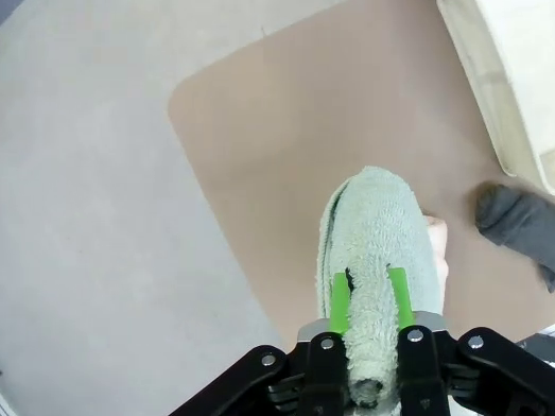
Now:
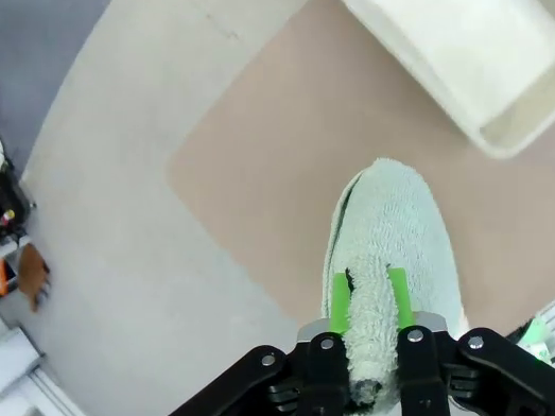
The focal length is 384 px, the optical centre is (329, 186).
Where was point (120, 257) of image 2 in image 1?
[46, 175]
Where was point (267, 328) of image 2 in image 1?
[176, 294]
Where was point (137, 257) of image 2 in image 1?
[64, 181]
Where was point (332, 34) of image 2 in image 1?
[414, 23]
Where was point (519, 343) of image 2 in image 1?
hidden
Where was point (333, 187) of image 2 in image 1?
[357, 172]
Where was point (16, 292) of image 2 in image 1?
out of view
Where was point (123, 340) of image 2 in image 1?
[22, 263]
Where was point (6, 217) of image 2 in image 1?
out of view
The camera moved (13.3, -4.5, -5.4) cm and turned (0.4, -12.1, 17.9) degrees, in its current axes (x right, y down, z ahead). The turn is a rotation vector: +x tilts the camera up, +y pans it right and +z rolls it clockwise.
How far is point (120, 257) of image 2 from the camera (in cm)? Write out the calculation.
Same point in image 1: (46, 175)
Lens distortion: too large to triangulate
Estimated depth ≈ 184.8 cm
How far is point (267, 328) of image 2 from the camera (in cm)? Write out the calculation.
Same point in image 1: (176, 294)
Lens distortion: too large to triangulate
Estimated depth ≈ 177.3 cm
